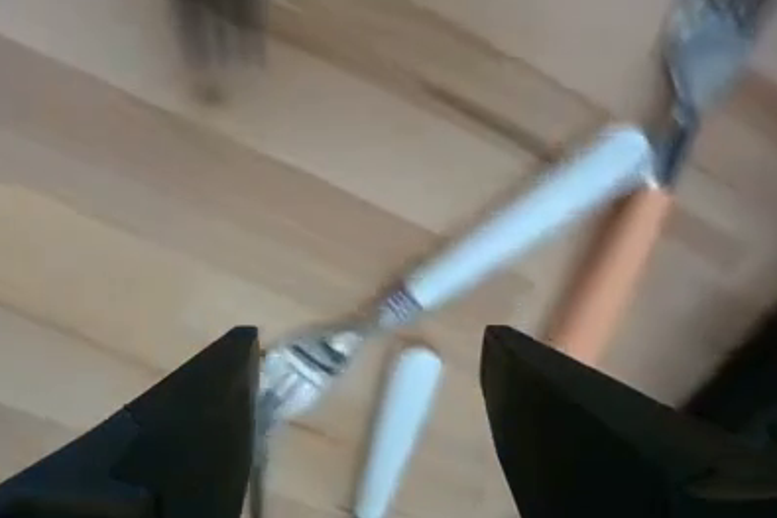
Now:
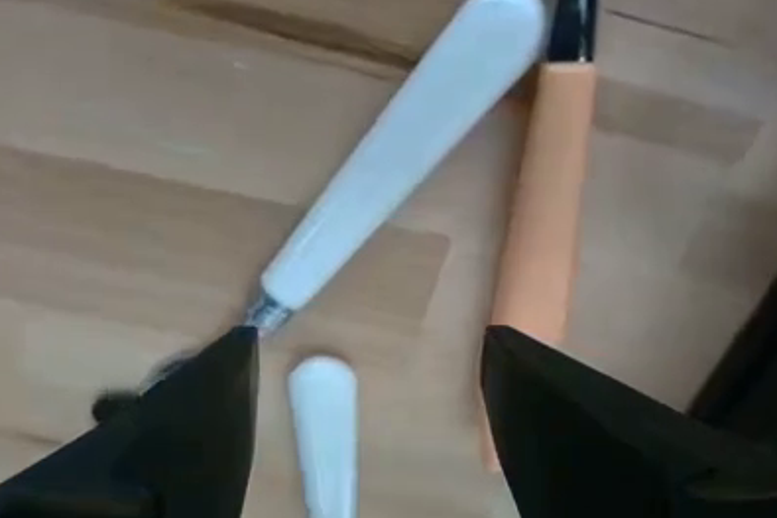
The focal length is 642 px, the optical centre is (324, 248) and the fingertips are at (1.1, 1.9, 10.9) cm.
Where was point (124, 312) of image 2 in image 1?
[280, 284]
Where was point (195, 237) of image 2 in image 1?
[359, 241]
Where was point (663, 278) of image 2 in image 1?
[663, 333]
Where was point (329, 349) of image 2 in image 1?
[430, 344]
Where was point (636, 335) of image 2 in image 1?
[636, 372]
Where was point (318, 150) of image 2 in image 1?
[465, 199]
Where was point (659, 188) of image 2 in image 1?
[680, 276]
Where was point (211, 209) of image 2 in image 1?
[379, 224]
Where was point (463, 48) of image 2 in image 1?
[593, 162]
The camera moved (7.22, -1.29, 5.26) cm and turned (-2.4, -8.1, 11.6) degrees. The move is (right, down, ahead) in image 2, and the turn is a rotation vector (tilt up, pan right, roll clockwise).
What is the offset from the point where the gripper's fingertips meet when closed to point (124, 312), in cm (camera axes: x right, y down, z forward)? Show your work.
Same point in image 1: (280, 284)
Lens distortion: small
Without the rotation = (280, 284) rotated by (2.4, 8.1, -11.6) degrees = (376, 256)
Parallax in x = 376 - 124 = 252 px
Pixels from centre = 376 - 324 = 52 px
Depth = (focal length * move right - pixels from centre * move ahead) / parallax = (642 * 7.22 - 52 * 5.26) / 252 = (4635.24 - 273.52) / 252 = 4361.72 / 252 = 17.3 cm
Right of the camera = (x - centre x) * depth / focal length = (124 - 324) * 17.3 / 642 = -5.4 cm
Down from the camera = (y - centre y) * depth / focal length = (312 - 248) * 17.3 / 642 = 1.7 cm
Offset = (right, down, depth) - fingertips = (-5.4, 1.7, 17.3) - (1.1, 1.9, 10.9) = (-6.5, -0.2, 6.4) cm
Between the fingers? no
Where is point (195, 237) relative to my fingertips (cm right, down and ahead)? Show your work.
Same point in image 1: (359, 241)
Lens distortion: small
Without the rotation = (359, 241) rotated by (2.4, 8.1, -11.6) degrees = (446, 198)
Parallax in x = 446 - 195 = 251 px
Pixels from centre = 446 - 324 = 122 px
Depth = (focal length * move right - pixels from centre * move ahead) / parallax = (642 * 7.22 - 122 * 5.26) / 251 = (4635.24 - 641.72) / 251 = 3993.52 / 251 = 15.9 cm
Right of the camera = (x - centre x) * depth / focal length = (195 - 324) * 15.9 / 642 = -3.2 cm
Down from the camera = (y - centre y) * depth / focal length = (237 - 248) * 15.9 / 642 = -0.3 cm
Offset = (right, down, depth) - fingertips = (-3.2, -0.3, 15.9) - (1.1, 1.9, 10.9) = (-4.3, -2.2, 5.0) cm
Between the fingers? no
